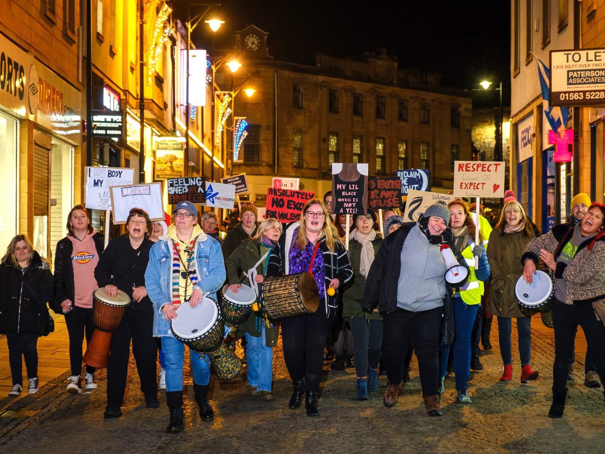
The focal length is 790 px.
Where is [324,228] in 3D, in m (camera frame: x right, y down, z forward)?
(0.20, 0.02, 7.11)

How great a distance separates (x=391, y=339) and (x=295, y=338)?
84 centimetres

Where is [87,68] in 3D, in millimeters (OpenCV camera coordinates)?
(-5380, -3961, 19896)

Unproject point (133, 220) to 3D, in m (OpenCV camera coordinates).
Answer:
(-1.49, -0.06, 7.05)

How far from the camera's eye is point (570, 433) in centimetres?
608

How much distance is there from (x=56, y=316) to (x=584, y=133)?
1328cm

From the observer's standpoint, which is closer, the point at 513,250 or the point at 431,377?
the point at 431,377

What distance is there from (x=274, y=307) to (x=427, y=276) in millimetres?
1335

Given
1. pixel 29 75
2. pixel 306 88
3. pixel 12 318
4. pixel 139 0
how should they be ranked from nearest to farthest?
pixel 12 318 → pixel 29 75 → pixel 139 0 → pixel 306 88

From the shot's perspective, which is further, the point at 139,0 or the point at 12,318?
the point at 139,0

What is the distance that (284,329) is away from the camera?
6999mm

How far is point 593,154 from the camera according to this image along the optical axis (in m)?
19.0

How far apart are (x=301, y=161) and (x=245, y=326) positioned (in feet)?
147

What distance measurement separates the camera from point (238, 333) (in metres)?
8.02

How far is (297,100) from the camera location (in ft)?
171

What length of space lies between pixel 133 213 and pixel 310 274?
5.53 feet

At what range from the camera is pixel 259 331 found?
299 inches

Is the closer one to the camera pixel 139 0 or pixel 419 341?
pixel 419 341

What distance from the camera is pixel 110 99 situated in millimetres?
21879

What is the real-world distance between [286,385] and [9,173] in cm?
957

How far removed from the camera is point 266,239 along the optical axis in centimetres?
814

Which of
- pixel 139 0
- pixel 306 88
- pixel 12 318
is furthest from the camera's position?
pixel 306 88

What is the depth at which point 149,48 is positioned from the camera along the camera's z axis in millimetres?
25797
